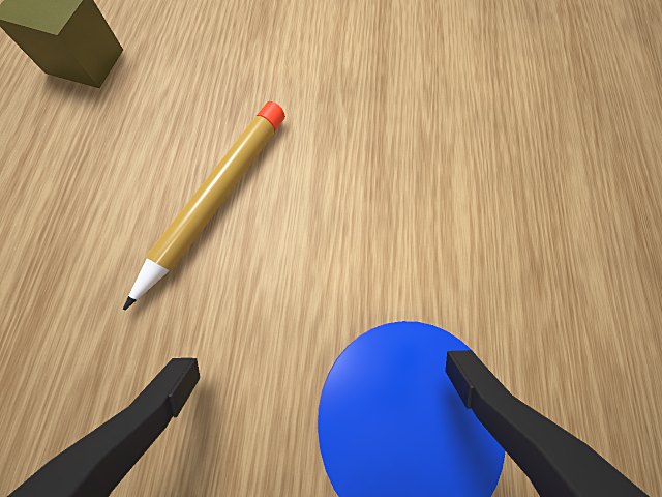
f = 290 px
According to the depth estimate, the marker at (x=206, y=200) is 148 millimetres from the camera.
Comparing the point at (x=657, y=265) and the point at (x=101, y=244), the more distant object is the point at (x=657, y=265).
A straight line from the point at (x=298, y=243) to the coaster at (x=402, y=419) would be 102 millimetres long.
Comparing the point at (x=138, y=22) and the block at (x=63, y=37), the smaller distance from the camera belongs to the block at (x=63, y=37).
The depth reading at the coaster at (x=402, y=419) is 138 millimetres.
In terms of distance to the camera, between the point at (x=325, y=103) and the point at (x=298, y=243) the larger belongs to the point at (x=325, y=103).
